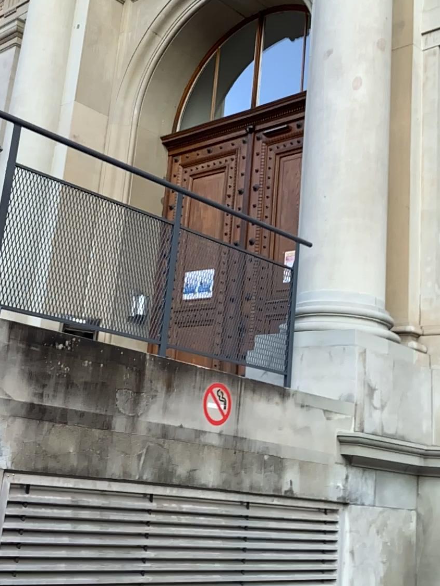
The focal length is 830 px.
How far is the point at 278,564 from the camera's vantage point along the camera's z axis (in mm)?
4329

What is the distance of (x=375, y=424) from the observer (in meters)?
5.11

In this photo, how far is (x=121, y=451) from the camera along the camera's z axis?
362 cm

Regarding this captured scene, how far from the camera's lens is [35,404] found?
3.29 m

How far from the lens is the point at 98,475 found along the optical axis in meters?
3.53

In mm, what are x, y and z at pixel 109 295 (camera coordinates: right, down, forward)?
(-556, 11, 4208)

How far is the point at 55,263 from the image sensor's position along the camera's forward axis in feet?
12.8

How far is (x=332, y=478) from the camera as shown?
4694mm

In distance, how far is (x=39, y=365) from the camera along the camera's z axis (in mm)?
3297

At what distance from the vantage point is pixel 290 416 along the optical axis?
4447 millimetres
